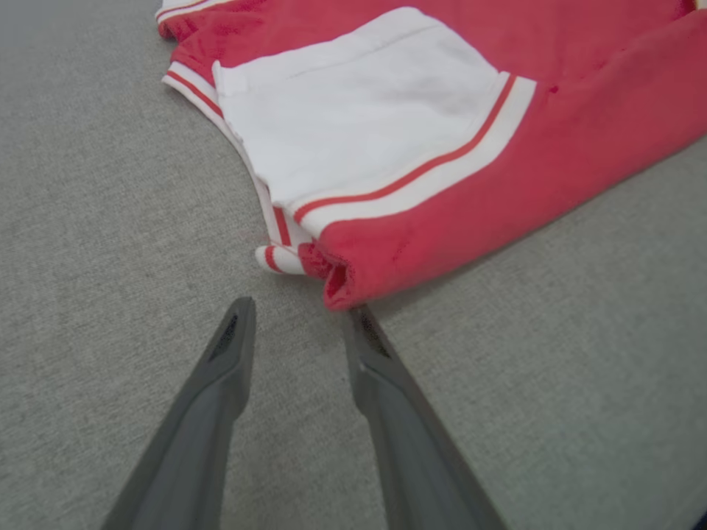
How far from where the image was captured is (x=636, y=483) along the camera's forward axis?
120mm

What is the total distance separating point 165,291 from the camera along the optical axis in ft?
0.396

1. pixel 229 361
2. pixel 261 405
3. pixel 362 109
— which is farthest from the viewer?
pixel 362 109

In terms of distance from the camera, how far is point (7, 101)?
0.165 meters

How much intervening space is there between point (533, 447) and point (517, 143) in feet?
0.397

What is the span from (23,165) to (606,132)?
0.896ft

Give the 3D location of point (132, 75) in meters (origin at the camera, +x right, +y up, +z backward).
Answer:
(-0.120, 0.104, -0.183)

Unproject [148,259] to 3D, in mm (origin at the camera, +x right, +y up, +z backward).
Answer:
(-77, 2, -125)

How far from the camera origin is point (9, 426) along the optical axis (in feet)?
0.302

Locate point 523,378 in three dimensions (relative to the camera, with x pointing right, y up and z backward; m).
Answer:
(0.059, -0.040, -0.130)

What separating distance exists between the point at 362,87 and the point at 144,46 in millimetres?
137

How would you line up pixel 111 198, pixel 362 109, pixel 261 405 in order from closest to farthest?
pixel 261 405 → pixel 111 198 → pixel 362 109

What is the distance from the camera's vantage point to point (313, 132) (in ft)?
0.536

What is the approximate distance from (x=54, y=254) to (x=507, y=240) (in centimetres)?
17.7

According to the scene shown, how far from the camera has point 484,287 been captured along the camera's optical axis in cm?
14.5

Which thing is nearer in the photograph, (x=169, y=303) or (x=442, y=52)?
(x=169, y=303)

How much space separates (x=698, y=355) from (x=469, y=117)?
13.3 cm

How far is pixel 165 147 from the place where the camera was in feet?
0.507

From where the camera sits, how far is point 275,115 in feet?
0.551

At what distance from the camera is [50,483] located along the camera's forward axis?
8.8 centimetres

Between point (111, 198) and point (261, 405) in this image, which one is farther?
point (111, 198)

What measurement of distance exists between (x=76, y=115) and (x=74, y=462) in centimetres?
16.1
